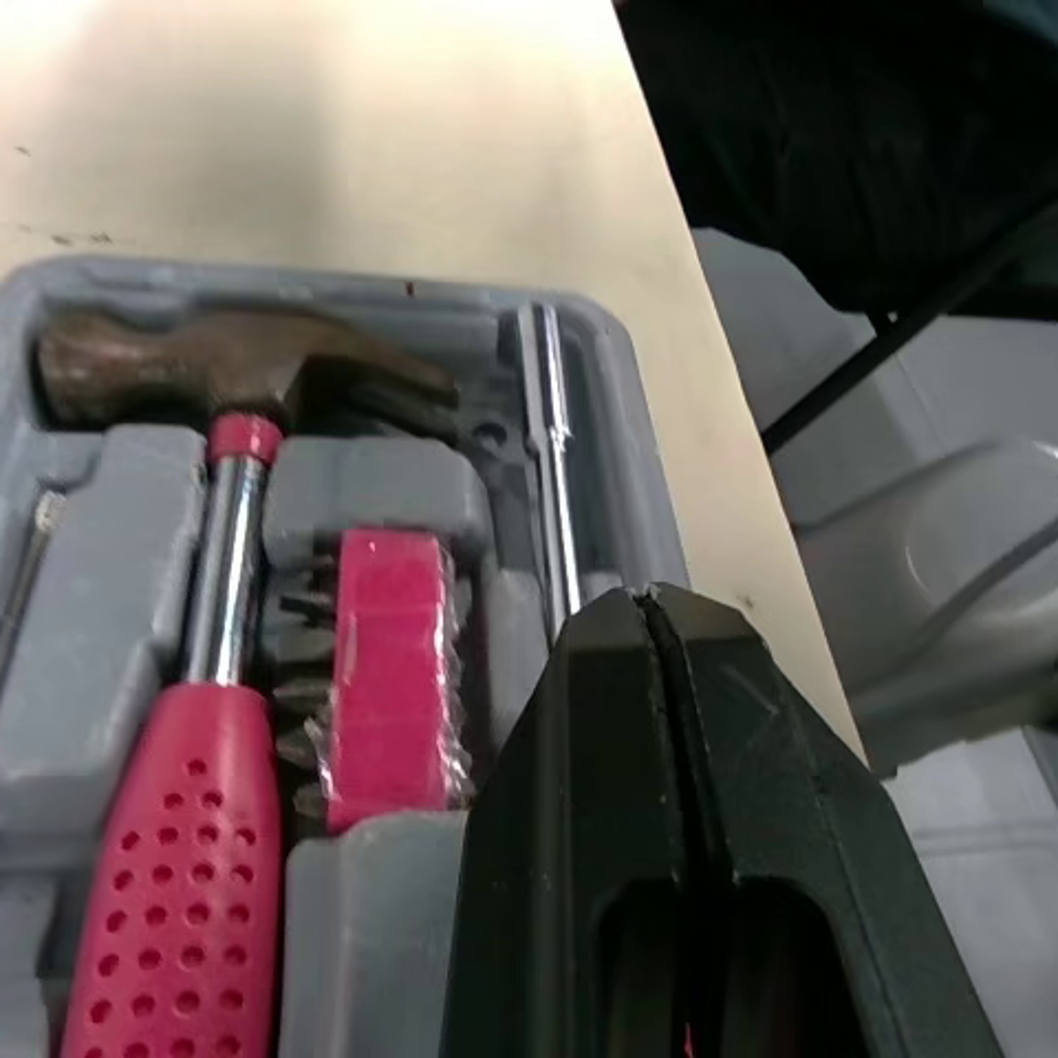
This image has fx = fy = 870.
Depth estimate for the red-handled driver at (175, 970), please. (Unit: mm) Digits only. 97
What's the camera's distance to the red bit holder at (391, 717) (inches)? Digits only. 4.7
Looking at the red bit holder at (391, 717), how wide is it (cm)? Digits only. 1.6
